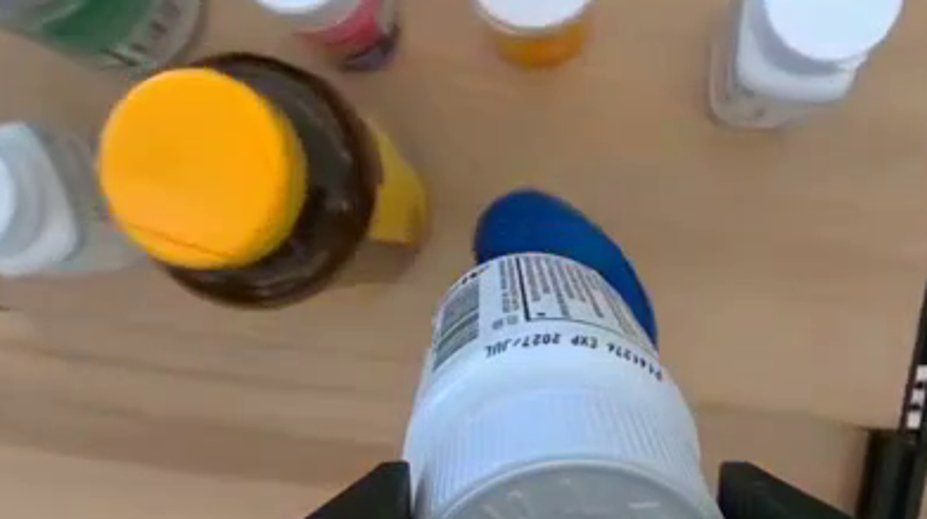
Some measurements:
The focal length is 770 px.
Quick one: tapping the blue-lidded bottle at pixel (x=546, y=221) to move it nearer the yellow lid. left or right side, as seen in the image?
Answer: right
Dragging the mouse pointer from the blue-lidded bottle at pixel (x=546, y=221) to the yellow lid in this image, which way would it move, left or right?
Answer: left
